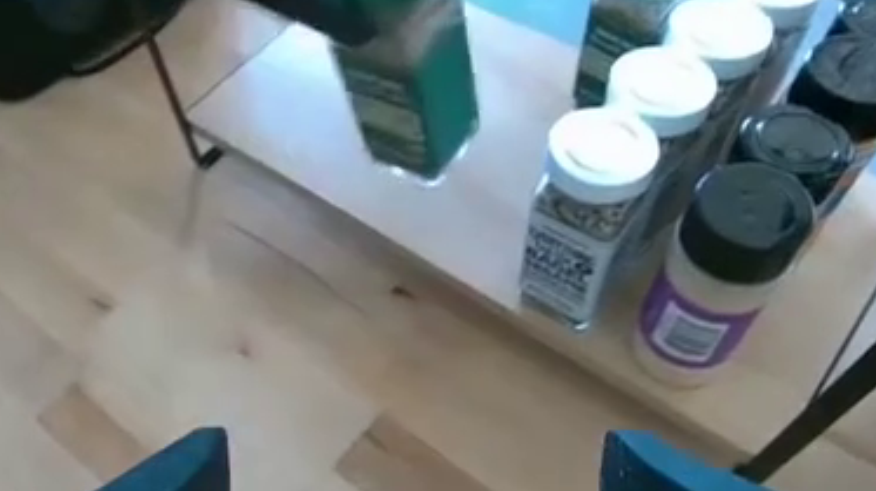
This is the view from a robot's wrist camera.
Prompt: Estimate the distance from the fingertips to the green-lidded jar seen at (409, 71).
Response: 22.3 cm

